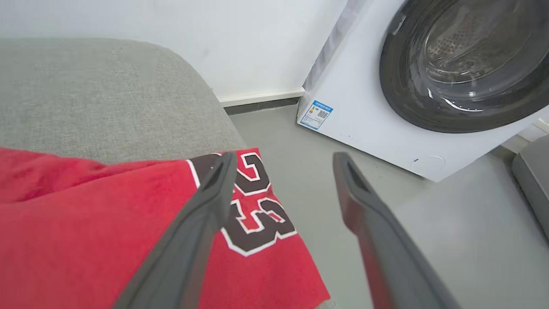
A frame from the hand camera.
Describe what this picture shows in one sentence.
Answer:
A gripper's two dark fingers reach toward a red cloth with black and white markings draped over a grey upholstered surface, with a front-loading washing machine on the floor beyond.
If I'm looking through this camera, how far away is the spot at pixel (342, 81)? A rough figure will do.
Answer:
approximately 660 millimetres
Compute the depth of the smooth white washing machine seen at (358, 113) in camera coordinates. A rough figure will do.
Answer:
approximately 744 millimetres
Judging by depth only, is the spot at pixel (154, 268) nearer to the viewer than the spot at pixel (253, 11)?
Answer:
yep
need distance the spot at pixel (278, 97) to the spot at pixel (541, 90)
A rough figure will do.
Answer:
approximately 686 millimetres
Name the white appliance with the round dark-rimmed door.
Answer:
A washing machine
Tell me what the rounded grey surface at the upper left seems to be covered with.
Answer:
It seems to be covered with woven fabric.
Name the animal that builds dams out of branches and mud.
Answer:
The beaver
